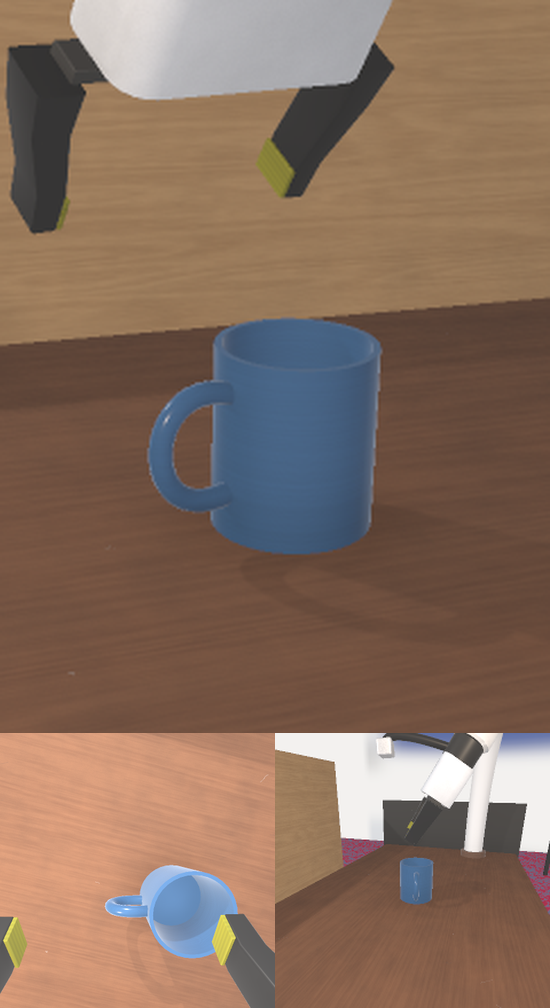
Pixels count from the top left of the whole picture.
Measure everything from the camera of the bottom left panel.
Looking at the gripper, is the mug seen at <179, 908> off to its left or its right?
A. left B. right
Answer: B
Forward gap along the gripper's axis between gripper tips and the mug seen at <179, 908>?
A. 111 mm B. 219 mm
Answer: A
